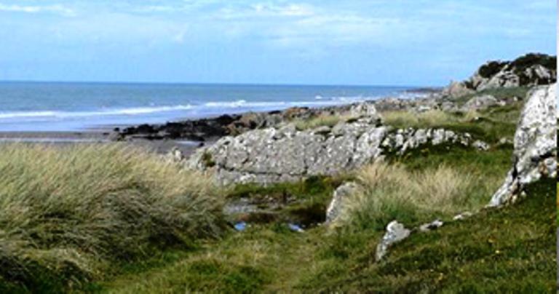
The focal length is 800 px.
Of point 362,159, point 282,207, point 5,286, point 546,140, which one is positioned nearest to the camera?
point 5,286

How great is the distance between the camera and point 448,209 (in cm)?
1652

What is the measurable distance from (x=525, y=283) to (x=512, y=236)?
2883 mm

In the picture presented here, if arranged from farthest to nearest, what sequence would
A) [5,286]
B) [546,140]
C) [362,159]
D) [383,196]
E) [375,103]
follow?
[375,103]
[362,159]
[383,196]
[546,140]
[5,286]

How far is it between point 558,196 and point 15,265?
337 inches

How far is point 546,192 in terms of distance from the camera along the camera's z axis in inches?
467

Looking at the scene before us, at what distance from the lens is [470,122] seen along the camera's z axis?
32531 mm

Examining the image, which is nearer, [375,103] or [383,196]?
[383,196]

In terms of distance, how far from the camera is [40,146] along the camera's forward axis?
1588 centimetres

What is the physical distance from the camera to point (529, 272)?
733cm

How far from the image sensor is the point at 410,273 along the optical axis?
352 inches

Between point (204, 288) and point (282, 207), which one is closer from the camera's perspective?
point (204, 288)

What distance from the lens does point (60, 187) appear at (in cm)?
1329

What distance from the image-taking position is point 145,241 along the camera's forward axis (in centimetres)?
1450

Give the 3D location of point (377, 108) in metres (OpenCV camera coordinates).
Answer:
(7.34, -2.86, 60.09)

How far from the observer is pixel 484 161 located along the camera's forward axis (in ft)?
82.2

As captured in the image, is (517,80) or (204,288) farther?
(517,80)

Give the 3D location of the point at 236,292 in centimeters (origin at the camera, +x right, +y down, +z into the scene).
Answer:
(-61, 206, 1134)

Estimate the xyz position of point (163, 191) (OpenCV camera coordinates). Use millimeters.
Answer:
(-2300, 887, 15883)

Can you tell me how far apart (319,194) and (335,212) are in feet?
21.3

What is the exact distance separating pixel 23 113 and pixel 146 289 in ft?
225

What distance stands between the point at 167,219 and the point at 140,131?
40.3 meters

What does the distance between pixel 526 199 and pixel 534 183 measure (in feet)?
1.72
